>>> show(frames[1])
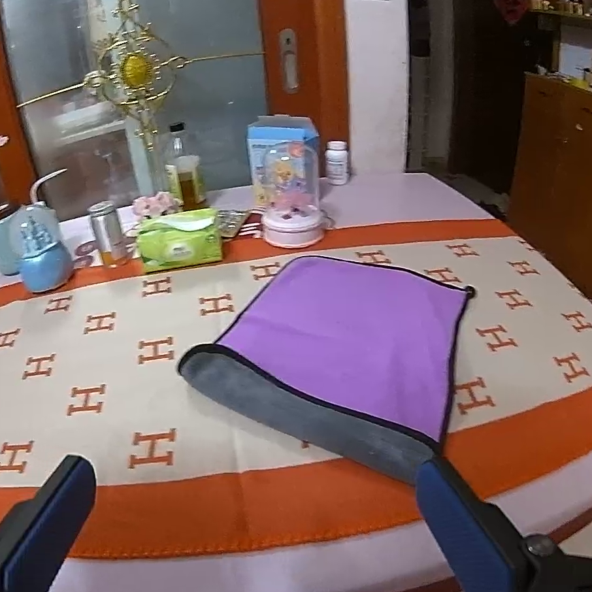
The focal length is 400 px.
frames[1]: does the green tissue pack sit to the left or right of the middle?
left
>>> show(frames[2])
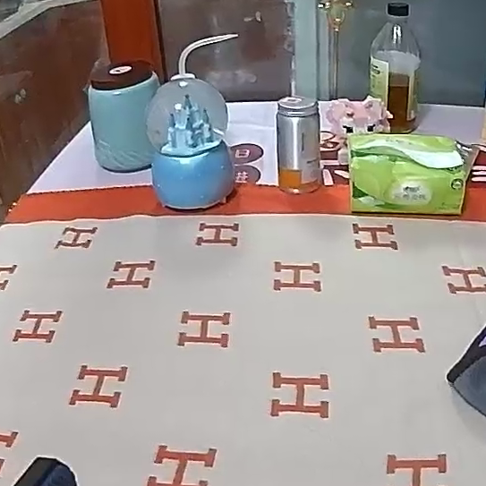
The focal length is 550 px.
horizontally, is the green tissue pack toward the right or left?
right
